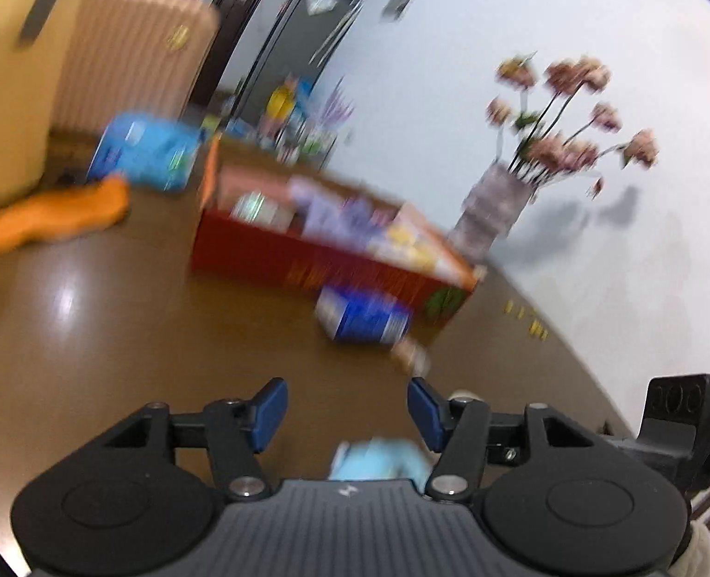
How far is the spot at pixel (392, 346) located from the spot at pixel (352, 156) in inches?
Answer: roughly 66.7 inches
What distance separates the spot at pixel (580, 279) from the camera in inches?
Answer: roughly 28.8 inches
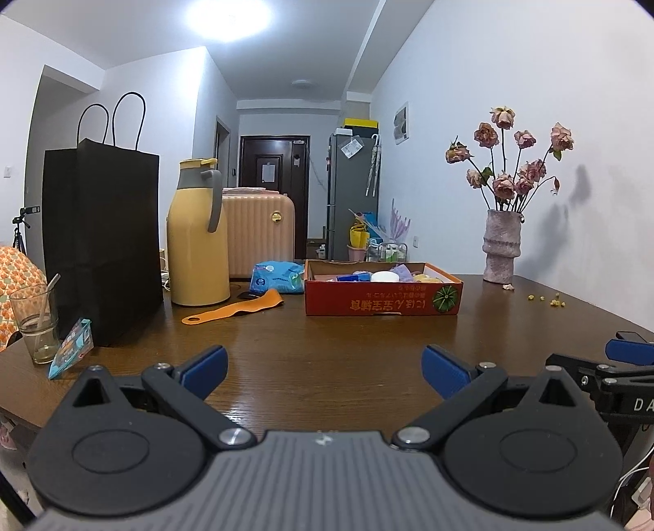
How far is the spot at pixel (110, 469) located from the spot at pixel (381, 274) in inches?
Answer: roughly 24.3 inches
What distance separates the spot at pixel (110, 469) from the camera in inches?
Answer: roughly 1.5 inches
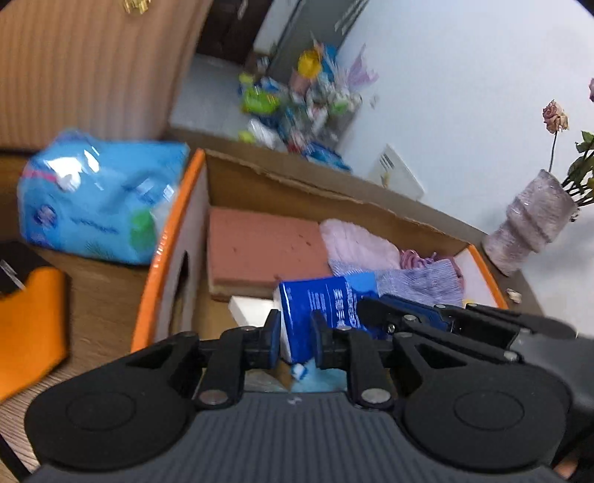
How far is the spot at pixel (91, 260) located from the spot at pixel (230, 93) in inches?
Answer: roughly 116.1 inches
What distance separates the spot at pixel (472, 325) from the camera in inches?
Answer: roughly 5.4 inches
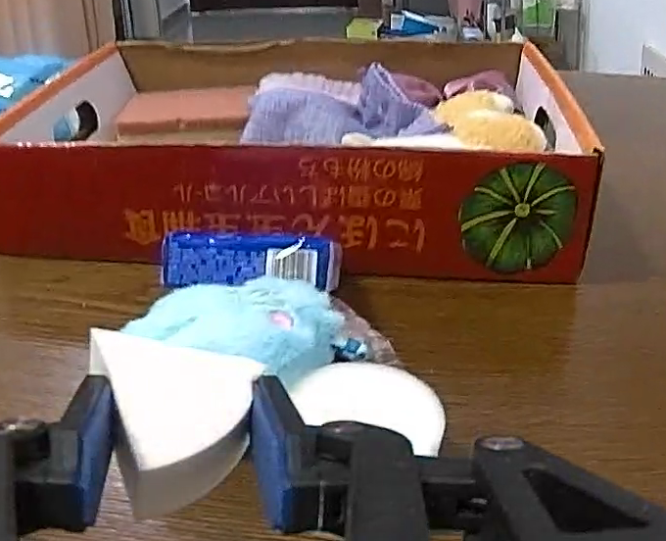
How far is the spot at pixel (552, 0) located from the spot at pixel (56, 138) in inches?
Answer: roughly 71.9 inches
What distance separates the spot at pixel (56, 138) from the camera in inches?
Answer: roughly 17.1 inches
